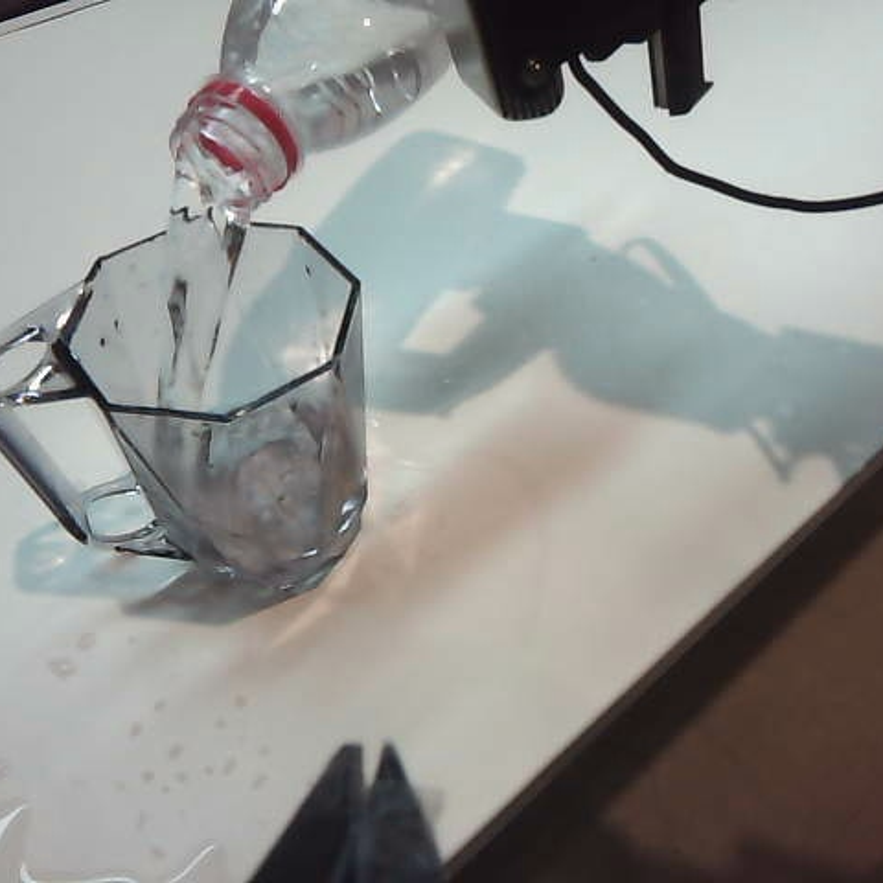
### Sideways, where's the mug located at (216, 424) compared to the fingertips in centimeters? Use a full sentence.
Relative to the jaws, the side-to-side position of the mug located at (216, 424) is 5 centimeters to the left.

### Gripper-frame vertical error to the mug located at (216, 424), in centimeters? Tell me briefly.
Shift 2 centimeters down.

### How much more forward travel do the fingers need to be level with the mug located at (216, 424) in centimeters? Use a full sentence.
The remaining forward travel before the fingers are even with the mug located at (216, 424) is 13 centimeters.

